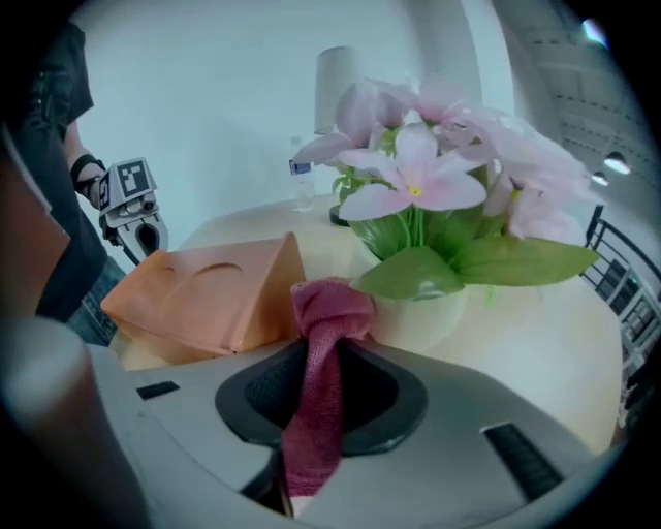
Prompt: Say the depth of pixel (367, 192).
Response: Estimated at 2.5 in.

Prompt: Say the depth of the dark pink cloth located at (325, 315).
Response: Estimated at 3.5 in.

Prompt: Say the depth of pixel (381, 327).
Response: Estimated at 4.8 in.

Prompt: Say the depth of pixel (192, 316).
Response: Estimated at 3.6 in.

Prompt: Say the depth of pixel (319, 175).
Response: Estimated at 24.5 in.

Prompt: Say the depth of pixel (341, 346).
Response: Estimated at 2.9 in.

